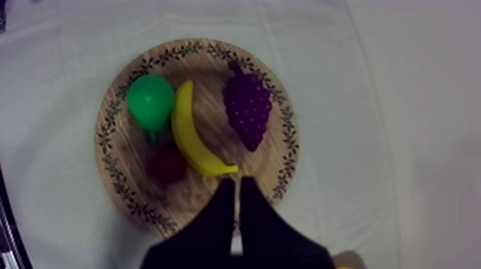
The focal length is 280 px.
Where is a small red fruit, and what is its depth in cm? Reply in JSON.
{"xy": [167, 162], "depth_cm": 34.6}
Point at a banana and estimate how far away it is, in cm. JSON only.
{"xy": [186, 136], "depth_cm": 36.3}
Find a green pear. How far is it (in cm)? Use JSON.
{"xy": [150, 99], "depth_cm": 32.9}
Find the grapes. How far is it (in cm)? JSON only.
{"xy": [248, 107], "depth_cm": 37.8}
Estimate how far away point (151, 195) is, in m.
0.371
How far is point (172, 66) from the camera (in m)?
0.388
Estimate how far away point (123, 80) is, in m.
0.362
